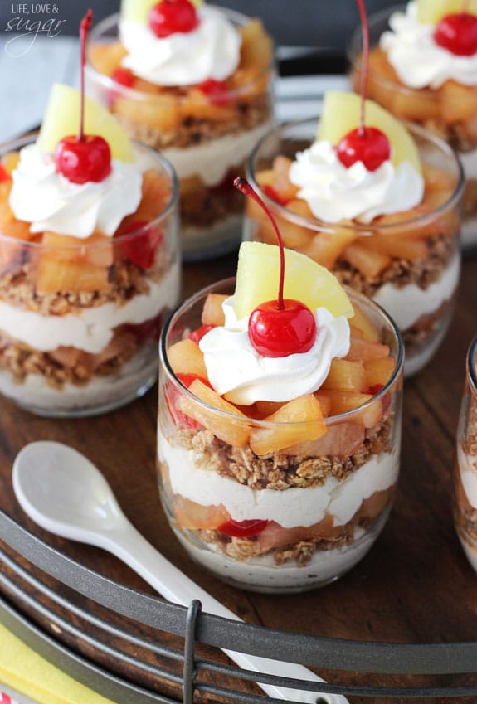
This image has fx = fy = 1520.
Input: The pineapple chunk at (295, 281) — depth in m?
Output: 0.457
Input: Actual length of the maraschino cherry at (279, 313), please. Give it in m.
Output: 0.053
Input: From this photo, how wide is the layered trifle dessert at (279, 424) in m?
Output: 0.071
